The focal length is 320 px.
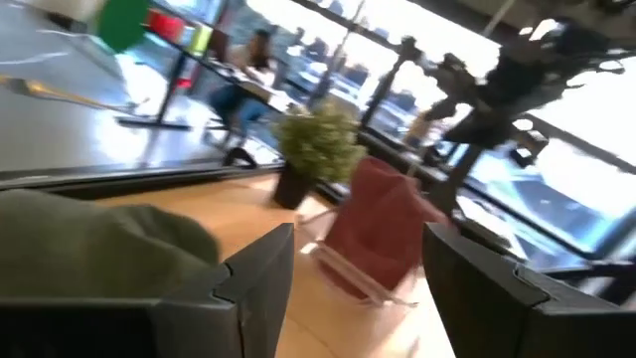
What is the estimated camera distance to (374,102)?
1.29m

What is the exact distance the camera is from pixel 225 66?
2.62 metres

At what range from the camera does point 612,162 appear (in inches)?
110.19

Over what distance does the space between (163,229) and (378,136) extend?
1080 mm

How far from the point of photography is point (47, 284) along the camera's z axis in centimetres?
25.0

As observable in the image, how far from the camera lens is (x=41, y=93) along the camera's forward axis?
2261 mm

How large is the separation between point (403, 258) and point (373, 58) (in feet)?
11.40

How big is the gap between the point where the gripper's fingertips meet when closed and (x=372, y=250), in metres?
0.39

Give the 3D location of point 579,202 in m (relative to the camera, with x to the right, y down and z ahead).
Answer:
(2.371, 0.182, 2.912)

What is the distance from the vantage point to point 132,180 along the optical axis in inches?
16.92

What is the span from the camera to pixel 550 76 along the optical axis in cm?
38.7

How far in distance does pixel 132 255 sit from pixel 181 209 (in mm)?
210

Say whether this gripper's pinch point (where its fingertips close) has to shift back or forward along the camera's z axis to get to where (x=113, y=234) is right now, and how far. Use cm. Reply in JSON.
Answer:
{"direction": "forward", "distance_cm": 16.0}

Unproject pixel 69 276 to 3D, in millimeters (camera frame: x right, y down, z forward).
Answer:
(-203, 76, 256)

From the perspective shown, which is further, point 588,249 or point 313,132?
point 588,249

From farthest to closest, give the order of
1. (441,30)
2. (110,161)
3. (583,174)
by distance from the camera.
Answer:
1. (441,30)
2. (583,174)
3. (110,161)

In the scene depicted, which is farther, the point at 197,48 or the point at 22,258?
the point at 197,48

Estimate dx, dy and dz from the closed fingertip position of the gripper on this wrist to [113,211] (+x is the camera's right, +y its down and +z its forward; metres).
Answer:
(-0.203, 0.008, 0.188)

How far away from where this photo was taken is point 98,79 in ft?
9.72

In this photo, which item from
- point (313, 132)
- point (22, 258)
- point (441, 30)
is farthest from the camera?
point (441, 30)

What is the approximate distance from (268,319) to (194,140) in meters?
3.27

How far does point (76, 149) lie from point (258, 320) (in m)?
2.39

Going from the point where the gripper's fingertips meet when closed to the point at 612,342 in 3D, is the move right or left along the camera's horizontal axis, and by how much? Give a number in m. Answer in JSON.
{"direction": "right", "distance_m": 0.025}

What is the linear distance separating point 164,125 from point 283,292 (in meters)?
3.26

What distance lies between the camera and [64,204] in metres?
0.30

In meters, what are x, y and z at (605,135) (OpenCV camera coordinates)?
(2.496, -0.409, 2.788)
